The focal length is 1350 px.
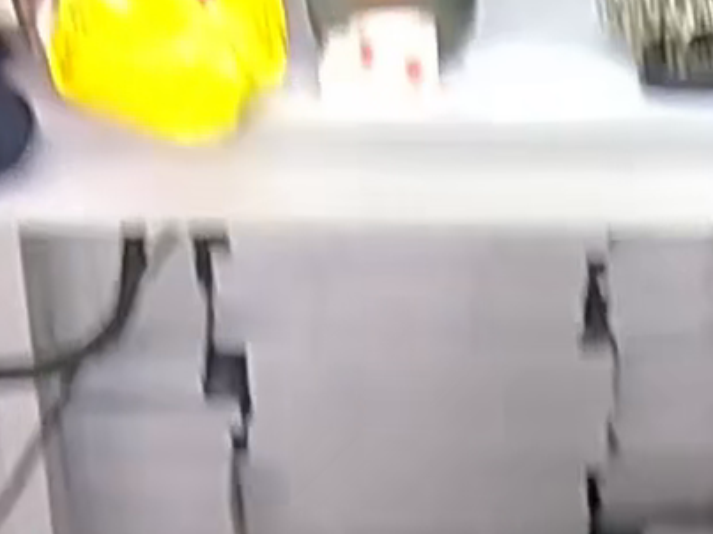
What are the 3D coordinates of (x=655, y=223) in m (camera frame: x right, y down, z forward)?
(0.199, -0.029, 0.901)

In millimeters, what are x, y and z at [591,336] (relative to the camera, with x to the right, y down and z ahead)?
(162, 47, 936)

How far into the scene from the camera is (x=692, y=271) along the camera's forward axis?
943 mm

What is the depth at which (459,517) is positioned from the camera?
1005mm

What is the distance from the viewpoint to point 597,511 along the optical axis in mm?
1012

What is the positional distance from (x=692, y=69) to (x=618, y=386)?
474 millimetres

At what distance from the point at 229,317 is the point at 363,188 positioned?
13.9 centimetres

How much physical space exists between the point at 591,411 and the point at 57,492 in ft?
1.247

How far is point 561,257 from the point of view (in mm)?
907

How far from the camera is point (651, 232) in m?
0.905

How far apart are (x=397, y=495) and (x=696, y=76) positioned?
535 mm

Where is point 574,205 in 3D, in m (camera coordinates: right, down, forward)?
(0.143, -0.041, 0.888)

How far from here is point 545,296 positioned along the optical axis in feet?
3.023

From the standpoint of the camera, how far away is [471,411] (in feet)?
3.169

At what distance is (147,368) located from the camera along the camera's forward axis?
3.067 feet

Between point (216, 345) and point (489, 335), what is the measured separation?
7.45 inches

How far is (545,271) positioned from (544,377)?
8.3cm

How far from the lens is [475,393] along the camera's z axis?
0.961 m
